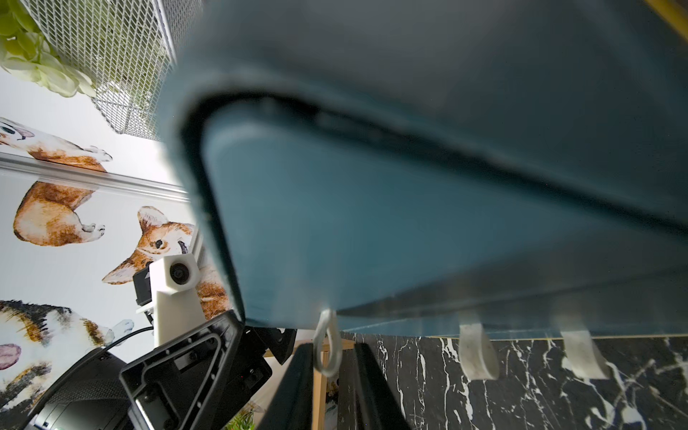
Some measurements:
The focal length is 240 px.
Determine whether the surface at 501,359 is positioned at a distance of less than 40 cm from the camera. yes
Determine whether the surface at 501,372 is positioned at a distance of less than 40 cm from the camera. yes
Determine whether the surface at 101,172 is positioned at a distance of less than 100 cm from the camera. yes
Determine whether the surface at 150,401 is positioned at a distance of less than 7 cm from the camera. no
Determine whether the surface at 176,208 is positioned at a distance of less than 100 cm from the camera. yes
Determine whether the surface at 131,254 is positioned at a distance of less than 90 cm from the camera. yes
